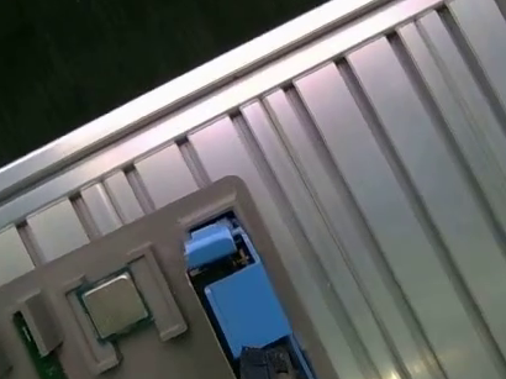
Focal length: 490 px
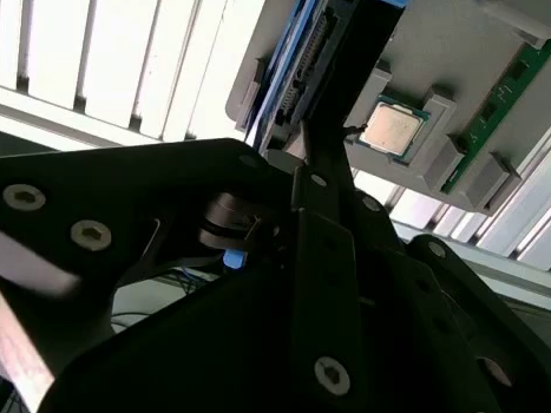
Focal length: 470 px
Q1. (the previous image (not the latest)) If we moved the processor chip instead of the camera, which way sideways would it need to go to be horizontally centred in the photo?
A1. right

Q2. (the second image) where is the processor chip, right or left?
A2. right

